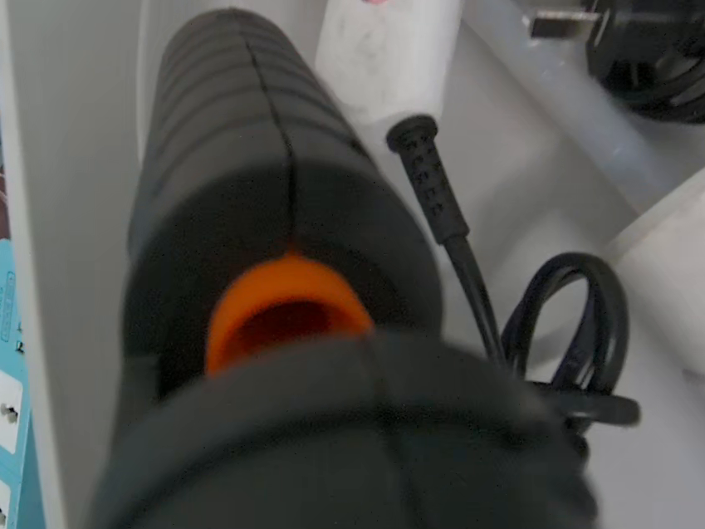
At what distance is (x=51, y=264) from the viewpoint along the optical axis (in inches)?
5.92

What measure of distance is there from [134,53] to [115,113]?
0.085 feet

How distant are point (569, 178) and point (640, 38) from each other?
40mm

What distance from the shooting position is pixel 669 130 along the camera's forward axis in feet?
0.512

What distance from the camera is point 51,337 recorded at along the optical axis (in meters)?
0.146

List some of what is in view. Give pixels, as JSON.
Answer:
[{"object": "black glue gun", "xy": [261, 171]}]

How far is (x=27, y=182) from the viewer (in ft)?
0.492

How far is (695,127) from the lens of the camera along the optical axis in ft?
0.507

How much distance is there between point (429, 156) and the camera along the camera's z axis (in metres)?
0.133

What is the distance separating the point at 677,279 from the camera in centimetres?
12.5

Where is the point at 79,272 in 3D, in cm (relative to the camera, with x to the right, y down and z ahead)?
(-8.2, 0.2, 15.7)

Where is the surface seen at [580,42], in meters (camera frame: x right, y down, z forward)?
(0.056, -0.053, 0.151)

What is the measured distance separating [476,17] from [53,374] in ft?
0.478

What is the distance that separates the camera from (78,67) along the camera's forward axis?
17.0 cm
